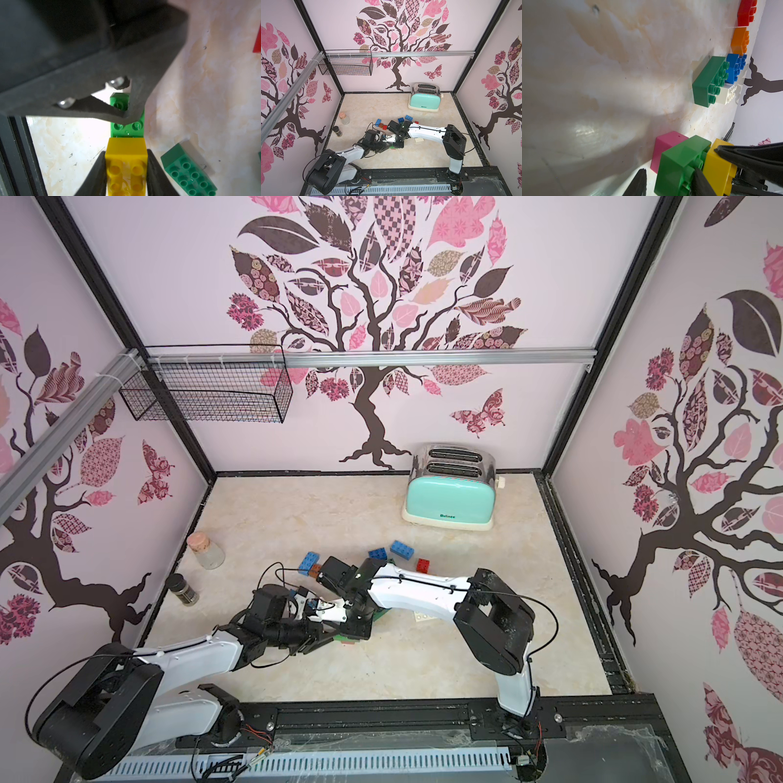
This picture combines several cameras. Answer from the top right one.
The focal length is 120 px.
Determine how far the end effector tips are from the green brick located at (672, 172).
1.5 cm
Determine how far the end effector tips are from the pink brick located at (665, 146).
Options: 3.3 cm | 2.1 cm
2.1 cm
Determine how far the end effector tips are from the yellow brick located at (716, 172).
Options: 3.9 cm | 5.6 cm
3.9 cm
